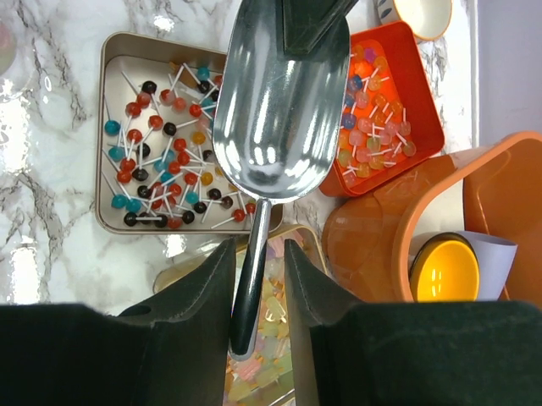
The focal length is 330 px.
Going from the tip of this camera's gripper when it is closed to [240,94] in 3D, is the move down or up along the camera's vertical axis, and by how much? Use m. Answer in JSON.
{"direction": "up", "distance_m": 0.073}

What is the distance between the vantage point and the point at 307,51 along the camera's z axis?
0.16m

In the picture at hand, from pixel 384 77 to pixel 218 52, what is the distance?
0.26 m

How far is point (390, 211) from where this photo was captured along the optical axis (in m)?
0.32

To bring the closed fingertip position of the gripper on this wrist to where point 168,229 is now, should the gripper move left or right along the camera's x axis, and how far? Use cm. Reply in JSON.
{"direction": "left", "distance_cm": 10.7}

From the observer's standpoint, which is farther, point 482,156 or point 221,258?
point 482,156

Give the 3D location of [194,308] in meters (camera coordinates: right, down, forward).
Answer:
(-0.018, 0.024, 0.077)

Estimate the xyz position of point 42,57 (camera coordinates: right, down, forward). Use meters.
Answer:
(-0.225, -0.144, 0.320)

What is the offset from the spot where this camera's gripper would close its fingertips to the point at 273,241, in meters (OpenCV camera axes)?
(0.007, 0.026, 0.263)

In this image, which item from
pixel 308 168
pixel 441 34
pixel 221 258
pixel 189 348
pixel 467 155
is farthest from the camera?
pixel 441 34

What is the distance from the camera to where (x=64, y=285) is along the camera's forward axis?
329 mm

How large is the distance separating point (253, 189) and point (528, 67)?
1.882 feet

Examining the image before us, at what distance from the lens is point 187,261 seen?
1.237 feet

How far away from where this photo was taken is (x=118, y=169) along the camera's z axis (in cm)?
34.2

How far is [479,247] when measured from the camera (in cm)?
43.1

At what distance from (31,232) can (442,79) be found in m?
0.60

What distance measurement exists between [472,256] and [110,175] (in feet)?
1.44

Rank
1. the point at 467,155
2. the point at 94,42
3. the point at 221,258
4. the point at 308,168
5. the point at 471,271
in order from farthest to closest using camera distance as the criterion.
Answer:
the point at 471,271, the point at 467,155, the point at 94,42, the point at 308,168, the point at 221,258

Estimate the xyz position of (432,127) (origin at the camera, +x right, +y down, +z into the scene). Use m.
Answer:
(0.225, -0.110, 0.467)

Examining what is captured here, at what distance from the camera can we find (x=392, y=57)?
471mm

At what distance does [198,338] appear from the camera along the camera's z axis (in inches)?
2.90

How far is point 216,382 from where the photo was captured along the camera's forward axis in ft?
0.31

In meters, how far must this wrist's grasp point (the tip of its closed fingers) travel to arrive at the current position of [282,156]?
0.05

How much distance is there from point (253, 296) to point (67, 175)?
29.1 cm

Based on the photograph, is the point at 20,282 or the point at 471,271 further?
the point at 471,271

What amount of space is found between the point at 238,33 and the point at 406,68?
383 millimetres

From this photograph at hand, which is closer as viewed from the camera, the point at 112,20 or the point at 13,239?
the point at 13,239
